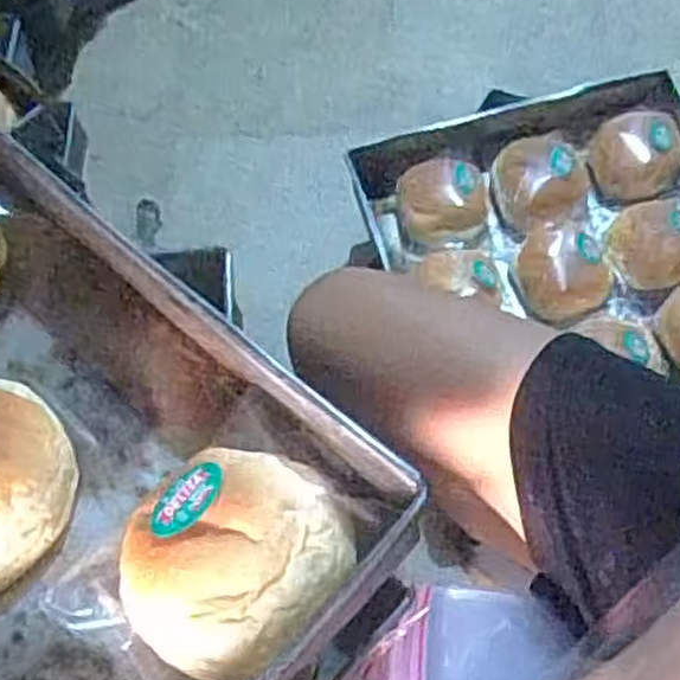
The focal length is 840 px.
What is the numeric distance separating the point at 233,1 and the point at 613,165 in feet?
1.983

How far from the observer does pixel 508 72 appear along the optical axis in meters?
1.231

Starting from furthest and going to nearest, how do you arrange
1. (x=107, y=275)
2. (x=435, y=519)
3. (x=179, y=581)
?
(x=435, y=519) → (x=107, y=275) → (x=179, y=581)

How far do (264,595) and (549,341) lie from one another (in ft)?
0.758

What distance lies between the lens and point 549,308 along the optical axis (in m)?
0.947

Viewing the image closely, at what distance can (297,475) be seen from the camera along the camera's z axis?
0.394 m

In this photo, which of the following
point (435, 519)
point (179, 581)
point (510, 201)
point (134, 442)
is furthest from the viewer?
point (510, 201)

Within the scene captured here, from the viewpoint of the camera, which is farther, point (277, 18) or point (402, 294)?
point (277, 18)

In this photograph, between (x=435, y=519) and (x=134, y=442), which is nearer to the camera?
(x=134, y=442)

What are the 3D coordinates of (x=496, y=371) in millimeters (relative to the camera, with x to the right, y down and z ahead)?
(92, 21, 491)

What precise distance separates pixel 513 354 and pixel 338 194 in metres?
0.681

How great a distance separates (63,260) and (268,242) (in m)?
0.592

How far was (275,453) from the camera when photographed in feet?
1.335

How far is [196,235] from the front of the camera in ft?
3.646

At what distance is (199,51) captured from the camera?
1.256 m

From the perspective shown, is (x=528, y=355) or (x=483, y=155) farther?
(x=483, y=155)

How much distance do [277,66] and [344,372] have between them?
0.811 metres

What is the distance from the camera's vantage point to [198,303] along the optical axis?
41.7 cm

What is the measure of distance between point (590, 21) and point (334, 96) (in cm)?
37.7

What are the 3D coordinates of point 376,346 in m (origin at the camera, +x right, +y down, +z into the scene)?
(0.024, 0.007, 0.525)

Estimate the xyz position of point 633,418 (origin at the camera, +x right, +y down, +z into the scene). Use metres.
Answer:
(0.164, 0.045, 0.461)

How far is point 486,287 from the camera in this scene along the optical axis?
36.18 inches

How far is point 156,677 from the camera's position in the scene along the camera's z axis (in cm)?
36.5
